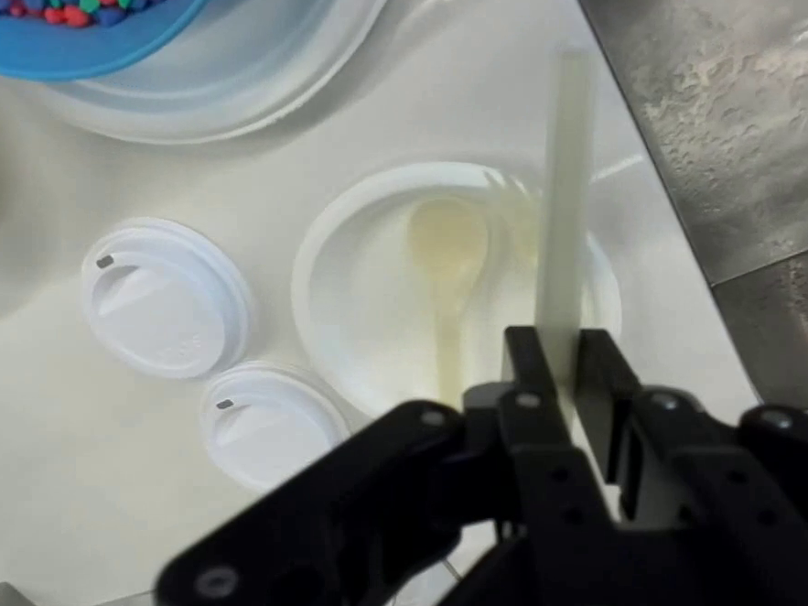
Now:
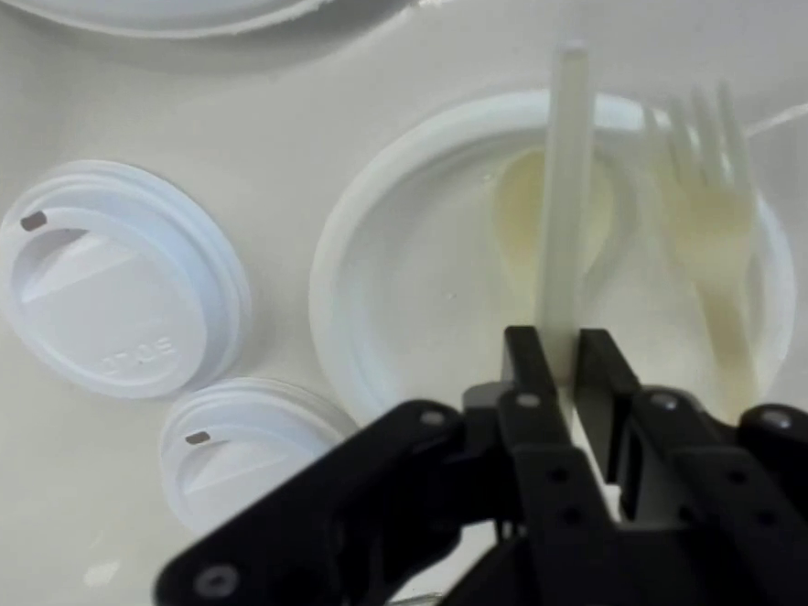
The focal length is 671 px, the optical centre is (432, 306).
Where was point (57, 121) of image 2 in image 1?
[116, 191]
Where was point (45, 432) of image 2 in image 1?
[118, 405]
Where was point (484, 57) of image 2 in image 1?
[394, 142]
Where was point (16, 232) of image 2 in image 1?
[93, 270]
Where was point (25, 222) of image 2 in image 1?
[99, 263]
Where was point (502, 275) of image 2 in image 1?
[423, 286]
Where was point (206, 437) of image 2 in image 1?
[230, 403]
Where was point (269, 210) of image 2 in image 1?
[262, 245]
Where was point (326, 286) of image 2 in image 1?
[302, 297]
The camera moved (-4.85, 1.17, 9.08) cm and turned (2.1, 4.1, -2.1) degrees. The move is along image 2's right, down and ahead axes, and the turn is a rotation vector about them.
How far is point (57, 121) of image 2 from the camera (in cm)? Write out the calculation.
Match in image 1: (116, 191)
Lens distortion: small
With the camera's turn undone = (116, 191) rotated by (-2.1, -4.1, 2.1) degrees = (62, 200)
Shift in y = 200 − 121 = 79 px
Pixels from centre = 200 − 306 = -106 px
Depth = (focal length × move down − pixels from centre × move ahead) ÷ shift = (671 × 1.17 − (-106) × 9.08) ÷ 79 = (785.07 − (-962.48)) ÷ 79 = 1747.55 ÷ 79 = 22.1 cm
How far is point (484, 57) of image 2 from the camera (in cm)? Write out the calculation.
Match in image 1: (394, 142)
Lens distortion: small
With the camera's turn undone = (394, 142) rotated by (-2.1, -4.1, 2.1) degrees = (352, 165)
Shift in x = 352 − 484 = -132 px
Pixels from centre = 352 − 432 = -80 px
Depth = (focal length × move right − pixels from centre × move ahead) ÷ shift = (671 × (-4.85) − (-80) × 9.08) ÷ (-132) = (-3254.35 − (-726.4)) ÷ (-132) = -2527.95 ÷ (-132) = 19.2 cm
